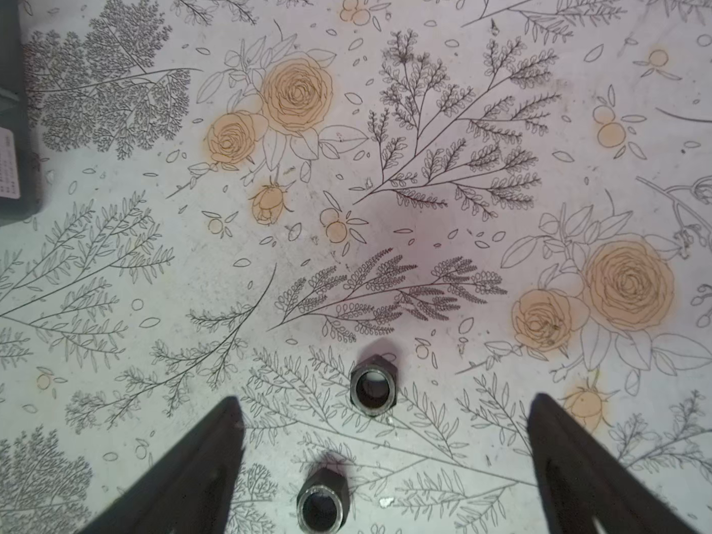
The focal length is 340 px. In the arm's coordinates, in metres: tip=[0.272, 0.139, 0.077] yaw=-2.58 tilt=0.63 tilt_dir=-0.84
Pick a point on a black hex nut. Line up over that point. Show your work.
Black hex nut: at (374, 392)
Going straight down, the gripper lands at: (400, 358)
Offset right in the picture ≈ -0.013 m
Offset up in the picture ≈ -0.014 m
Picture right, in the arm's axes = (cos(yaw), sin(yaw)) = (cos(-2.58), sin(-2.58)) = (-0.846, -0.533)
Picture up, in the arm's axes = (-sin(yaw), cos(yaw)) = (0.533, -0.846)
Move = offset right * picture right + offset up * picture up = -0.013 * (-0.846, -0.533) + (-0.014) * (0.533, -0.846) = (0.004, 0.019) m
Target = tip + move = (0.272, 0.139) + (0.004, 0.019) = (0.276, 0.158) m
Length of the move = sqrt(0.004^2 + 0.019^2) = 0.019 m
Lined up before moving (within 0.02 m)? 0.019 < 0.02, so yes
